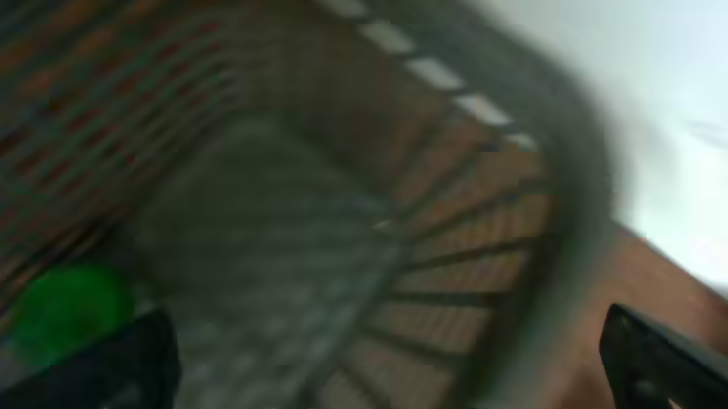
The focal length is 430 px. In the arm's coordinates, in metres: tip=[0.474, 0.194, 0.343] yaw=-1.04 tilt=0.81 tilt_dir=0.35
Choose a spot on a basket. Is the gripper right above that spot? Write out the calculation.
Basket: pixel (262, 104)
Spot straight below the gripper: (321, 331)
Error right in the image ≈ -0.072 m
Error up in the image ≈ 0.205 m
Image right, in the arm's axes = (cos(yaw), sin(yaw)) = (cos(-1.04), sin(-1.04)) = (0.506, -0.862)
Image up, in the arm's axes = (-sin(yaw), cos(yaw)) = (0.862, 0.506)
Move = error right × image right + error up × image up = -0.072 × (0.506, -0.862) + 0.205 × (0.862, 0.506) = (0.140, 0.166) m
New position = tip + move = (0.474, 0.194) + (0.140, 0.166) = (0.614, 0.360) m
Length of the move = √(0.140² + 0.166²) = 0.217 m
Lined up (within 0.02 m)? 0.217 ≥ 0.02, so no
